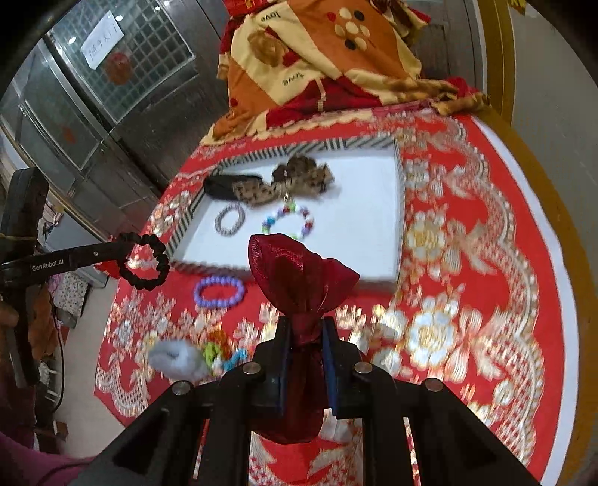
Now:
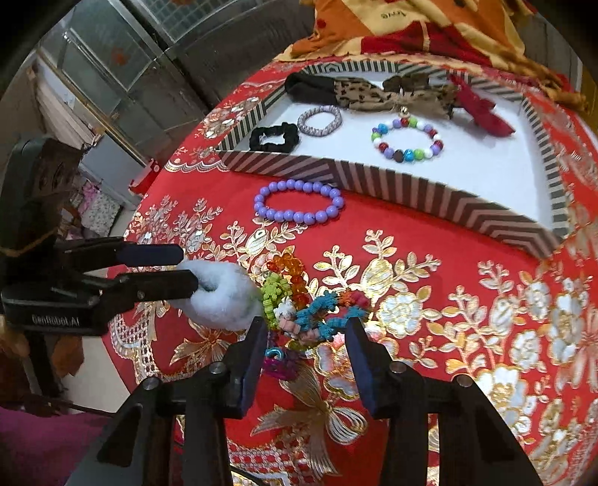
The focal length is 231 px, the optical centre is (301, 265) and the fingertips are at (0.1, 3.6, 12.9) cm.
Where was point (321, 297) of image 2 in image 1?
[238, 352]
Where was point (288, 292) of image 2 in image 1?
[219, 352]
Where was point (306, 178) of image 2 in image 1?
[221, 274]
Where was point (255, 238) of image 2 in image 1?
[198, 320]
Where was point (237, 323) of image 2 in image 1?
[194, 375]
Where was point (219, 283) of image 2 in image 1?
[179, 352]
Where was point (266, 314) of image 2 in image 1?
[209, 367]
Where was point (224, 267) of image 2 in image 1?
[181, 344]
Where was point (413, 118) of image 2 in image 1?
[293, 203]
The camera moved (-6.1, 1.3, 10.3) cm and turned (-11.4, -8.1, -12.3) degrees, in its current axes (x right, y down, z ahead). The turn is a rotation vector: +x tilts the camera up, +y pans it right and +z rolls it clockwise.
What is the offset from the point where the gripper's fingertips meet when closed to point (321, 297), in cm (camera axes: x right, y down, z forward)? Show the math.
Match in image 1: (238, 352)
Lens distortion: too large to triangulate
Estimated depth ~ 14.9 cm
Right of the camera = (x - centre x) * depth / focal length = (321 - 301) * 14.9 / 231 = 1.3 cm
Down from the camera = (y - centre y) * depth / focal length = (297 - 265) * 14.9 / 231 = 2.1 cm
Offset = (right, down, depth) - fingertips = (1.3, 2.1, 14.9) - (0.1, 3.6, 12.9) = (1.2, -1.5, 2.0) cm
Between the fingers? no
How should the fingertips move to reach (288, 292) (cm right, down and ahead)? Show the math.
Match in image 1: (219, 352)
Lens distortion: too large to triangulate
Estimated depth ~ 15.5 cm
Right of the camera = (x - centre x) * depth / focal length = (288 - 301) * 15.5 / 231 = -0.9 cm
Down from the camera = (y - centre y) * depth / focal length = (292 - 265) * 15.5 / 231 = 1.8 cm
Offset = (right, down, depth) - fingertips = (-0.9, 1.8, 15.5) - (0.1, 3.6, 12.9) = (-1.0, -1.8, 2.6) cm
Between the fingers? no
